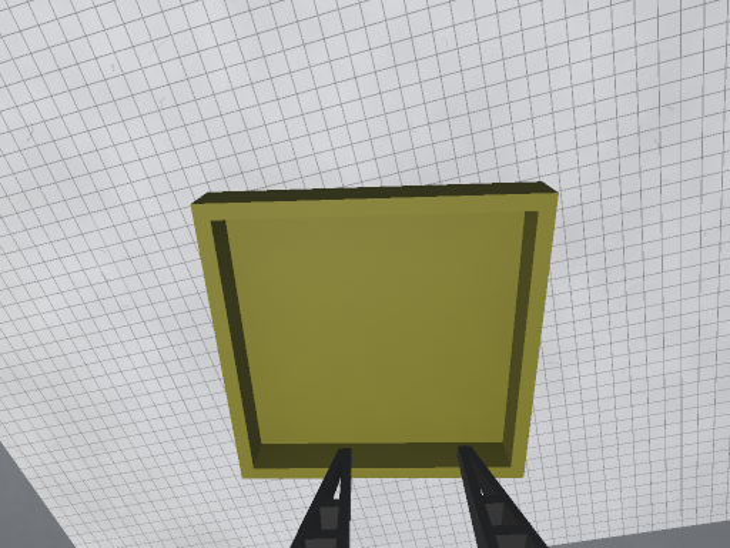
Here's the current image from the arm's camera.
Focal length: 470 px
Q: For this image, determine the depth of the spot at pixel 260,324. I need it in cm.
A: 24.8
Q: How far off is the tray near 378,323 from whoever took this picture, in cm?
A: 24.5
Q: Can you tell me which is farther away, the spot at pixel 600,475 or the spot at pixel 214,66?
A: spot at pixel 600,475
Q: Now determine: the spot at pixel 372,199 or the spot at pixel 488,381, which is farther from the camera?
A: spot at pixel 488,381
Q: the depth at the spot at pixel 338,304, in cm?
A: 24.2
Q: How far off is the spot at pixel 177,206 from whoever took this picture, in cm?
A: 22.7
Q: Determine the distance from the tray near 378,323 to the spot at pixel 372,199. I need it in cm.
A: 7.3
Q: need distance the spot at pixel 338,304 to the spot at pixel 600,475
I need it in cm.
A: 19.3
